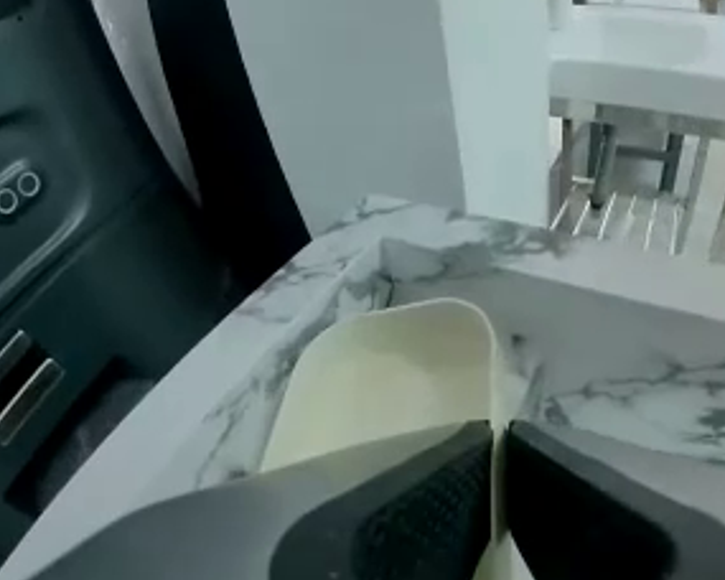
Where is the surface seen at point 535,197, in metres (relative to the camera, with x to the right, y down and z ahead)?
(0.194, -0.105, 0.398)

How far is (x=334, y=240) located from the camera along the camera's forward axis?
0.590 feet

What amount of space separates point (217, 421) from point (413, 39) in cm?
22.9

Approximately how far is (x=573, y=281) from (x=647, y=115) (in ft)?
1.212

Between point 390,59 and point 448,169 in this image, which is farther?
point 448,169

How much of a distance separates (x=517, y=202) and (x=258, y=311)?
0.294 m

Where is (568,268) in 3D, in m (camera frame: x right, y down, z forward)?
(0.074, -0.006, 0.126)

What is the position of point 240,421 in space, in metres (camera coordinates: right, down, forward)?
(-0.048, 0.050, 0.153)

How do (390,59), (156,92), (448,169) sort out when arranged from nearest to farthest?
(390,59) → (448,169) → (156,92)

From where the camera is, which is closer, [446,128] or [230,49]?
[446,128]

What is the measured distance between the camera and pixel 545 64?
325mm

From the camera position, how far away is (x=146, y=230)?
0.435 m

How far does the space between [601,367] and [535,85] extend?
0.309 m

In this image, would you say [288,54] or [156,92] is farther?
[156,92]

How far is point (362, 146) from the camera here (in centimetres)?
31.4

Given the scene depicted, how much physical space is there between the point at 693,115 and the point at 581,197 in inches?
31.36

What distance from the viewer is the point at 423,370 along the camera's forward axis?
5.91 inches

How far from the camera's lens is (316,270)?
16.9 centimetres

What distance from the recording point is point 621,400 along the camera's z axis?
13.8 centimetres

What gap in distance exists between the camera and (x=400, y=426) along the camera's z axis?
0.150 metres

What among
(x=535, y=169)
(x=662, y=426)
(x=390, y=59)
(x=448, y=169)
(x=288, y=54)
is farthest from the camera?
(x=535, y=169)

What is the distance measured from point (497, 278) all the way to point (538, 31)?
0.305 m

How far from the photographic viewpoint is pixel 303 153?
0.381 meters
